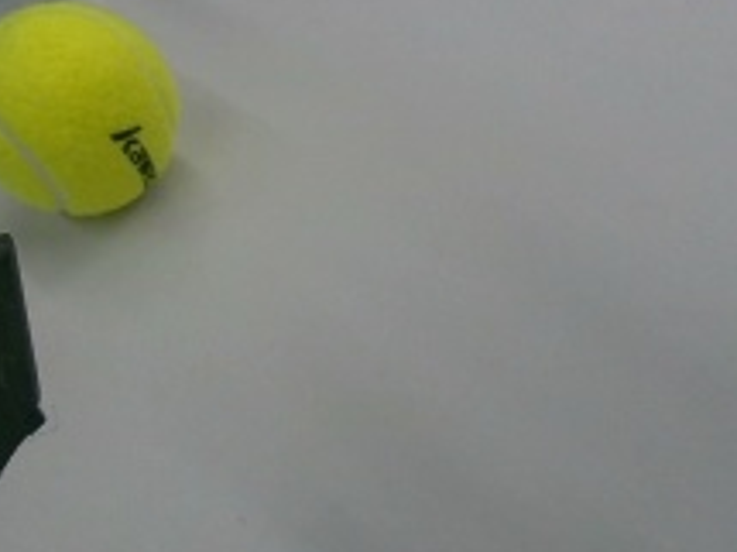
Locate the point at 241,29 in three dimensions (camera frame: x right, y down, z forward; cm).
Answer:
(-5.6, -10.9, 32.5)

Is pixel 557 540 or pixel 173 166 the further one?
pixel 173 166

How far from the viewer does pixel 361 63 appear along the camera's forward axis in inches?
12.13

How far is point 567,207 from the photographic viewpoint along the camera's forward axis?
0.255m

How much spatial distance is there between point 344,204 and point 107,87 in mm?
86

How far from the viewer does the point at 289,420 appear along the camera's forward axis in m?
0.205

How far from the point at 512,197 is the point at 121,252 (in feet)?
0.438

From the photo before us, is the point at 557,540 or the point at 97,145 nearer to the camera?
the point at 557,540

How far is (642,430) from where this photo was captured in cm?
20.2

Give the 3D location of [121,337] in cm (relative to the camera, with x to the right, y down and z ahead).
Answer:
(-7.5, 1.9, 22.4)

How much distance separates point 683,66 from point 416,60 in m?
0.107

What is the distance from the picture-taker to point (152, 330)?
22.5 centimetres

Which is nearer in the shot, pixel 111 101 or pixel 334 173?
pixel 111 101

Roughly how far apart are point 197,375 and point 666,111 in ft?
0.652

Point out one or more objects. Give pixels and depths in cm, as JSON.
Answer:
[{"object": "ball", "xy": [70, 108], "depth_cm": 20.8}]

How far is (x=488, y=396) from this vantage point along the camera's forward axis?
210 mm

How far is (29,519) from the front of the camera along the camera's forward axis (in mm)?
189

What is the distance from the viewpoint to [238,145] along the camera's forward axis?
0.277 m
